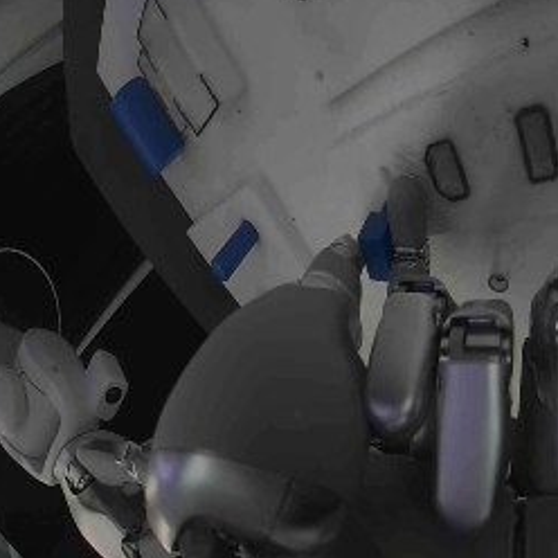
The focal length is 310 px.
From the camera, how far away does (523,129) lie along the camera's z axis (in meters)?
0.08

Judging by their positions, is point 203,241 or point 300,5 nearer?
point 300,5

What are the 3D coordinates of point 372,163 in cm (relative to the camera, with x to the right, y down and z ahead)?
(4.1, -4.3, 13.1)

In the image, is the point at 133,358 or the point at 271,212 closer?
the point at 271,212

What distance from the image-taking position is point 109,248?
1466 mm

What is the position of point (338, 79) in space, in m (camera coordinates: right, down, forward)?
(0.022, -0.067, 0.117)

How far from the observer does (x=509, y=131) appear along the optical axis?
80 mm

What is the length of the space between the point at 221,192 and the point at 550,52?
0.777 ft

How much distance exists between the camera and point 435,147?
105 mm

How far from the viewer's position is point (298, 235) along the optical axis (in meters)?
0.22

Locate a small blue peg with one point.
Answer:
(379,248)

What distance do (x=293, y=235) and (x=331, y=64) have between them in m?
0.11

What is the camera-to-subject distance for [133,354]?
153.7 centimetres

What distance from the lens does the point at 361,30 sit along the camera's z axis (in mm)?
97

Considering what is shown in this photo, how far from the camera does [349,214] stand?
0.17m

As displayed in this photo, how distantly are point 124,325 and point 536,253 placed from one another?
1702 millimetres

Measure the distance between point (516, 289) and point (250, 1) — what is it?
0.18 metres

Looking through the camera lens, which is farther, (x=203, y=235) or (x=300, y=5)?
(x=203, y=235)
